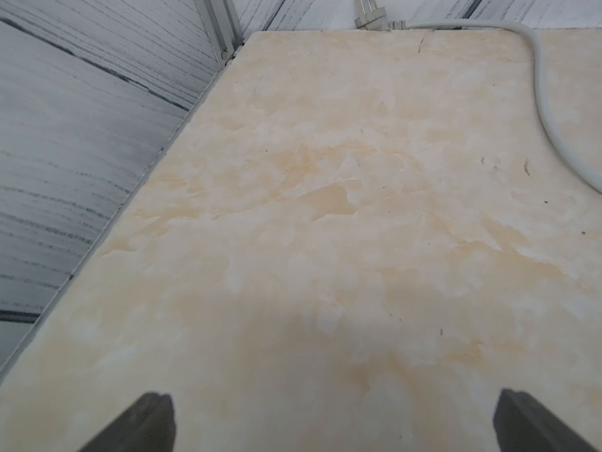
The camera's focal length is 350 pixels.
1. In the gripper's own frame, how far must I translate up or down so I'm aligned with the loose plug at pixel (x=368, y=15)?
Up 8.1 cm.
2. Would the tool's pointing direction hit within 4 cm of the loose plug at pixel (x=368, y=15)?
No.
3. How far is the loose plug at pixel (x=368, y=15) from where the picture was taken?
Approximately 35.6 cm.
